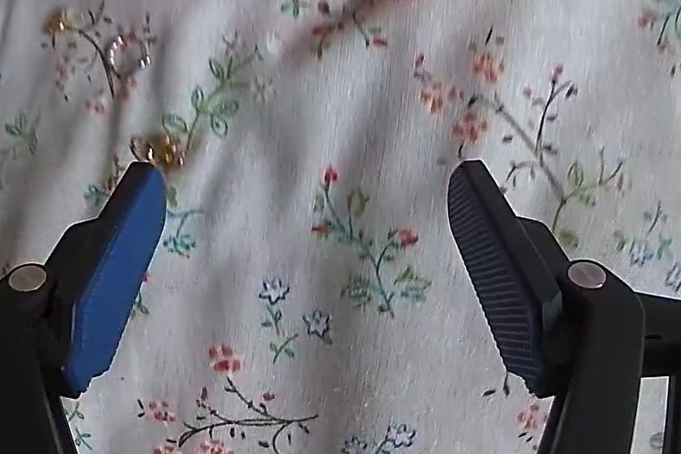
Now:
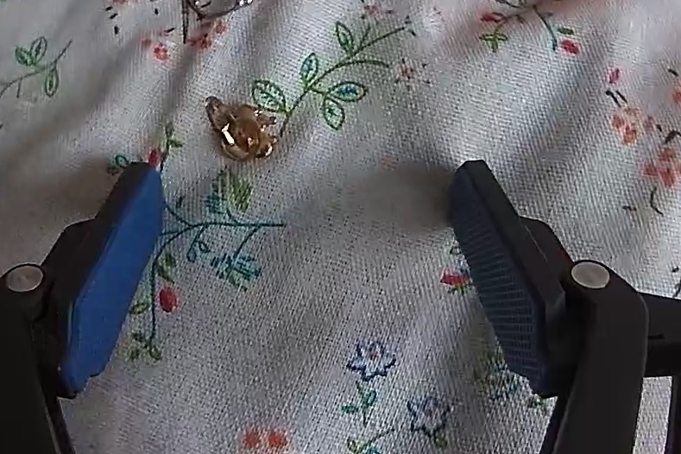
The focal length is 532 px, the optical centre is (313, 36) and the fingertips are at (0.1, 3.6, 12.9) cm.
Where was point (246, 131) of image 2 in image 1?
[163, 152]
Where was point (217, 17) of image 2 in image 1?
[130, 75]
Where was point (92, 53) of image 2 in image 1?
[55, 117]
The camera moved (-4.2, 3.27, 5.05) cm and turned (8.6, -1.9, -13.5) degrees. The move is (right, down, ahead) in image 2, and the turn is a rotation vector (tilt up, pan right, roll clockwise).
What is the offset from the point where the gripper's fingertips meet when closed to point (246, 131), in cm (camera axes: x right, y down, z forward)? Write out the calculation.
Same point in image 1: (163, 152)
Lens distortion: too large to triangulate
Estimated depth ≈ 12.3 cm
Right of the camera = (x − centre x) × depth / focal length = (246 − 313) × 12.3 / 532 = -1.5 cm
Down from the camera = (y − centre y) × depth / focal length = (131 − 36) × 12.3 / 532 = 2.2 cm
From the fingertips = (right, down, depth) − fingertips = (-1.5, 2.2, 12.3) − (0.1, 3.6, 12.9) = (-1.6, -1.4, -0.6) cm
Between the fingers? maybe
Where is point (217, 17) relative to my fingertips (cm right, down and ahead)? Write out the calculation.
Same point in image 1: (130, 75)
Lens distortion: small
With the camera's turn undone = (130, 75) rotated by (-8.6, 1.9, 13.5) degrees = (133, 113)
Shift in y = 113 − 17 = 96 px
Pixels from centre = 113 − 36 = 77 px
Depth = (focal length × move down − pixels from centre × move ahead) / shift = (532 × 3.27 − 77 × 5.05) / 96 = (1739.64 − 388.85) / 96 = 1350.79 / 96 = 14.1 cm
Right of the camera = (x − centre x) × depth / focal length = (217 − 313) × 14.1 / 532 = -2.5 cm
Down from the camera = (y − centre y) × depth / focal length = (17 − 36) × 14.1 / 532 = -0.5 cm
From the fingertips = (right, down, depth) − fingertips = (-2.5, -0.5, 14.1) − (0.1, 3.6, 12.9) = (-2.6, -4.1, 1.2) cm
Between the fingers? no
